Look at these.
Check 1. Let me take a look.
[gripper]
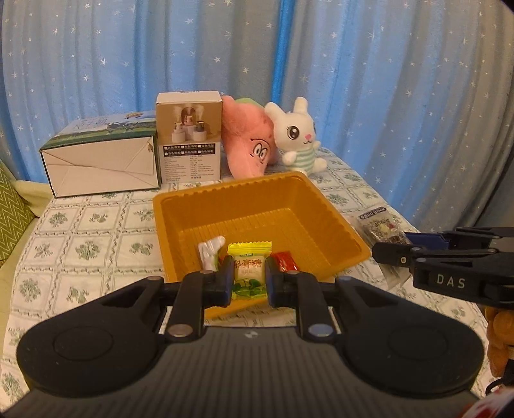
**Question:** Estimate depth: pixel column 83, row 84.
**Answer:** The image puts pixel column 83, row 84 at a depth of 61.6cm.

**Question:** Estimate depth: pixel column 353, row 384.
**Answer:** The distance between the camera and pixel column 353, row 384 comes out to 3.9cm.

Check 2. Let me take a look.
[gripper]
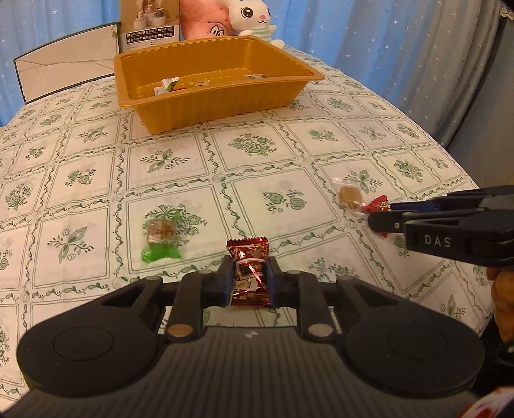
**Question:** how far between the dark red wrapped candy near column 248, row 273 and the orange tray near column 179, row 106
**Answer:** The distance separating the dark red wrapped candy near column 248, row 273 and the orange tray near column 179, row 106 is roughly 19.9cm.

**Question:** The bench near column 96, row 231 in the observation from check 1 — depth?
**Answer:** From the lens, the bench near column 96, row 231 in the observation from check 1 is about 37.1cm away.

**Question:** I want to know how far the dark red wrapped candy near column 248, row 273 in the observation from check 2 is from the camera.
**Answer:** The distance between the lens and the dark red wrapped candy near column 248, row 273 in the observation from check 2 is 14.6cm.

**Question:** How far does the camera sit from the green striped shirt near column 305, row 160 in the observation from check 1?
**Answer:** Looking through the camera, the green striped shirt near column 305, row 160 in the observation from check 1 is about 53.6cm away.

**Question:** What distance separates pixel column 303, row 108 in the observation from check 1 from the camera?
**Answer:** Measured from the camera, pixel column 303, row 108 in the observation from check 1 is 53.2cm away.

